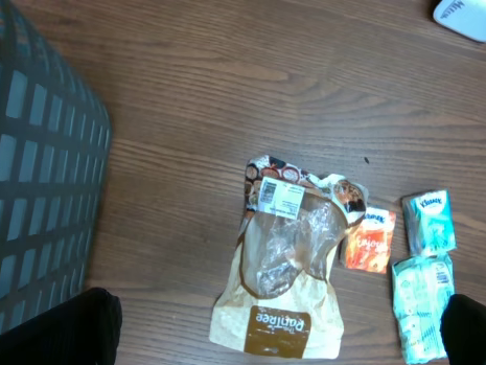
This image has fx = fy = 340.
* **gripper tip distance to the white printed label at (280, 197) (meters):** 0.28
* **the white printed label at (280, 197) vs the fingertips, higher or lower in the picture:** higher
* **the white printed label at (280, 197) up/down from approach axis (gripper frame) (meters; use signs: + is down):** 0.10
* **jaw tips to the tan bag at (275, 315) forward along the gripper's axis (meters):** 0.20
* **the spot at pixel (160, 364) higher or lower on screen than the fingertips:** lower
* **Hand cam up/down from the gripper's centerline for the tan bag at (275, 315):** down
